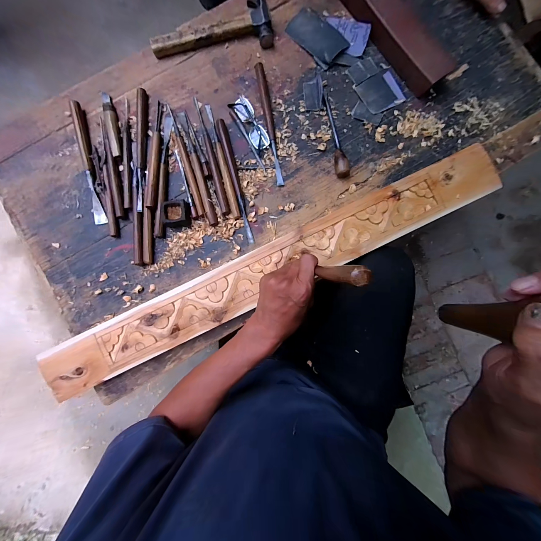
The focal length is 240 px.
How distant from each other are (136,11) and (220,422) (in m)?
1.582

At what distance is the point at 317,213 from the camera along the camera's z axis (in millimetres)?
476

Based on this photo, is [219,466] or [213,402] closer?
[219,466]

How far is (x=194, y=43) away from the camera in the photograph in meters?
0.487

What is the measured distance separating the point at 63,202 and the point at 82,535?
0.539 metres

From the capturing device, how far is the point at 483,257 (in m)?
0.901

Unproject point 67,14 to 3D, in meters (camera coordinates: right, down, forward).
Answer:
(-0.883, -1.112, 1.024)

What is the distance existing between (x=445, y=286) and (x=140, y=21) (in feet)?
5.500

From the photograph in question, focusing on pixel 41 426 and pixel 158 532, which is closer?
pixel 158 532

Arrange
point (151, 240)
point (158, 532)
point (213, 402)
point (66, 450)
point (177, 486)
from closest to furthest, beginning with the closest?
point (158, 532), point (177, 486), point (213, 402), point (151, 240), point (66, 450)

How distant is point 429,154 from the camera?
0.479 metres

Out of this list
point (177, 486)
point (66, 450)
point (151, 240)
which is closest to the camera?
point (177, 486)

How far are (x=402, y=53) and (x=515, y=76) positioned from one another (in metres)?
0.248

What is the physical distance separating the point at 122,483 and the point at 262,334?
0.215 meters

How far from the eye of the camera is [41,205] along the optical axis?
0.493 meters

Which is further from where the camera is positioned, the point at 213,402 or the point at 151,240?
the point at 151,240

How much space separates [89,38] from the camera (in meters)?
1.036

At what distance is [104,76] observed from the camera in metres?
0.501

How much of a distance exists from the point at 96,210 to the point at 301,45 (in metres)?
0.550

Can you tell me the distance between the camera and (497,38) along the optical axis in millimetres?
492

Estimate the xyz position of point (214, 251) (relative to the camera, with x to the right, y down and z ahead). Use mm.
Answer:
(-113, -38, 475)

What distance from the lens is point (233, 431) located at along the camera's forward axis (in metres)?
0.311

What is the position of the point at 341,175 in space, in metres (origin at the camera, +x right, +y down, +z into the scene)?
(0.141, -0.187, 0.466)
